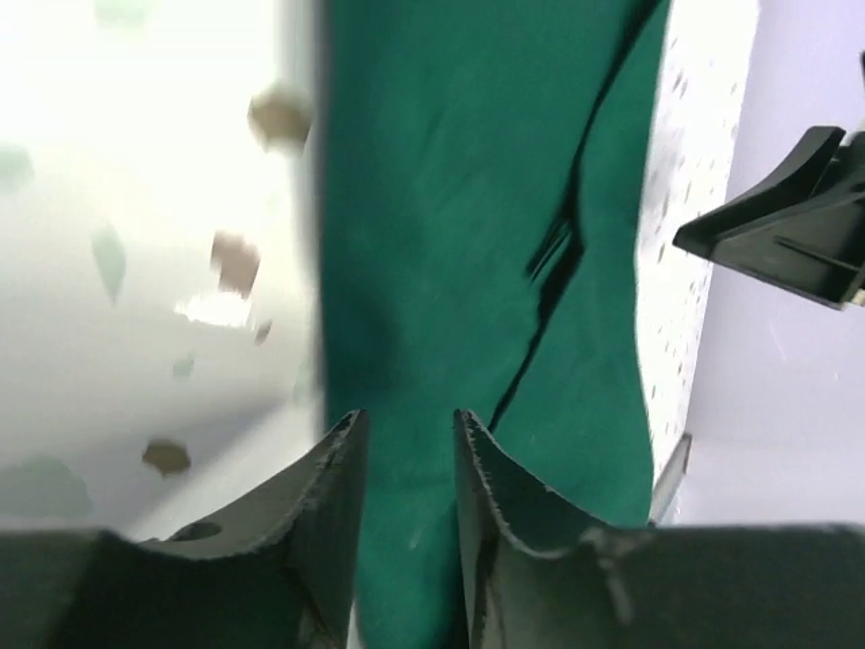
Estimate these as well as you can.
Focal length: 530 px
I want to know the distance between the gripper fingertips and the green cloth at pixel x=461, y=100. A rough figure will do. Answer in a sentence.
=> The Euclidean distance from the gripper fingertips to the green cloth at pixel x=461, y=100 is 11cm.
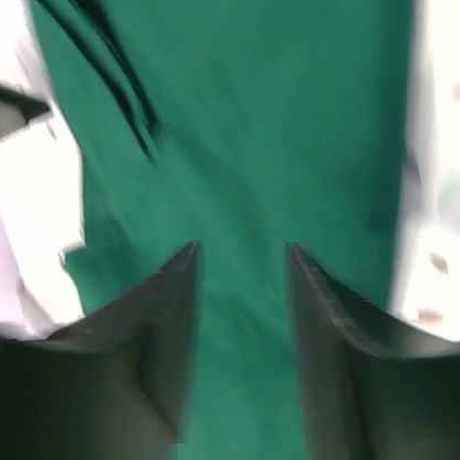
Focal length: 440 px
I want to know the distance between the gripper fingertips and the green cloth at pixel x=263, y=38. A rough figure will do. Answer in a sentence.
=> The Euclidean distance from the gripper fingertips to the green cloth at pixel x=263, y=38 is 9cm.
